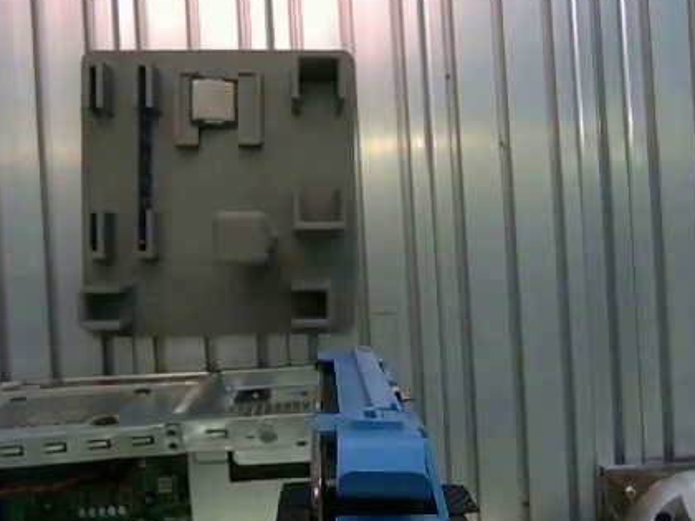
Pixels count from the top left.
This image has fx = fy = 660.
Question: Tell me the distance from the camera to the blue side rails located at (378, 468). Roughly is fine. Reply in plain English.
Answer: Roughly 125mm.

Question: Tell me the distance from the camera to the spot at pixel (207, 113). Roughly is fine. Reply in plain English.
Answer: Roughly 489mm.

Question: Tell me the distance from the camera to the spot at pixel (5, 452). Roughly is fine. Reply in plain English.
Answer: Roughly 326mm.

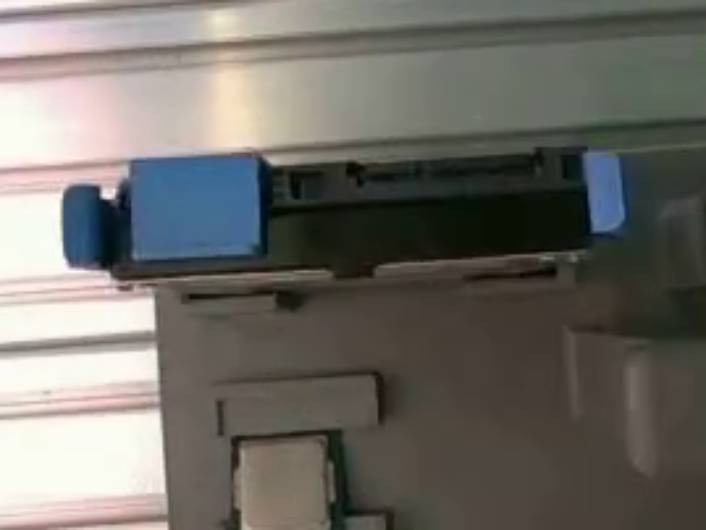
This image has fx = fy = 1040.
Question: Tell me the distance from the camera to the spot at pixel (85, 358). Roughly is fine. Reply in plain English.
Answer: Roughly 377mm.

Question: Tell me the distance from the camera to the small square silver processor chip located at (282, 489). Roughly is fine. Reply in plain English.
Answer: Roughly 353mm.

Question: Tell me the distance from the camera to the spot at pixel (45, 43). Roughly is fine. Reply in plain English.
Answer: Roughly 382mm.

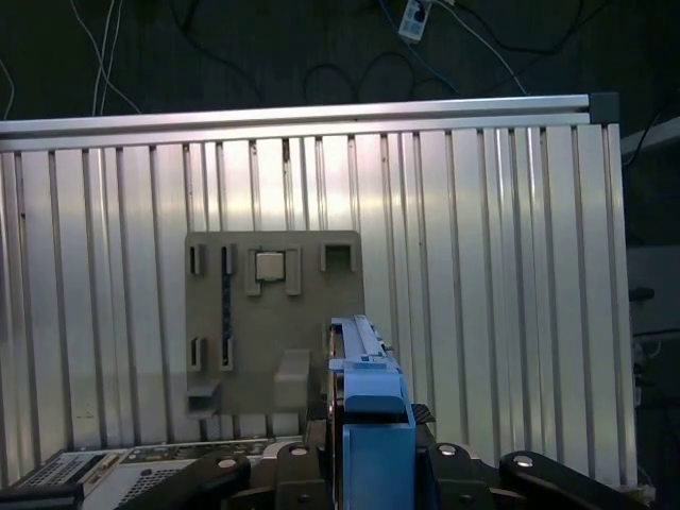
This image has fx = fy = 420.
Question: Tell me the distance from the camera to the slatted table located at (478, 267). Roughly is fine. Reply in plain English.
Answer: Roughly 518mm.

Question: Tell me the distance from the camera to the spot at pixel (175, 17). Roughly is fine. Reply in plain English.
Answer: Roughly 1343mm.

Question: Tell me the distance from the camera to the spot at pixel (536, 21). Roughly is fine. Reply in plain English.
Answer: Roughly 1381mm.

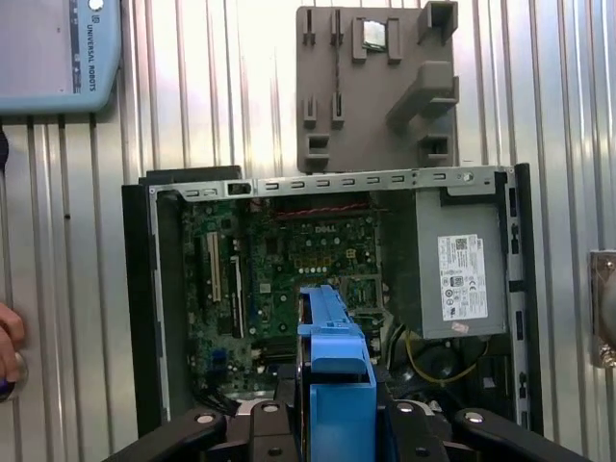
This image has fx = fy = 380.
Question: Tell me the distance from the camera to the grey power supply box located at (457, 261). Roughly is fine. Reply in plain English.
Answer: Roughly 352mm.

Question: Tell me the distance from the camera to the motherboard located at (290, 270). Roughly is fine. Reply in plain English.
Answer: Roughly 487mm.

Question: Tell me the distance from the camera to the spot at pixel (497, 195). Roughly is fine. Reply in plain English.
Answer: Roughly 347mm.

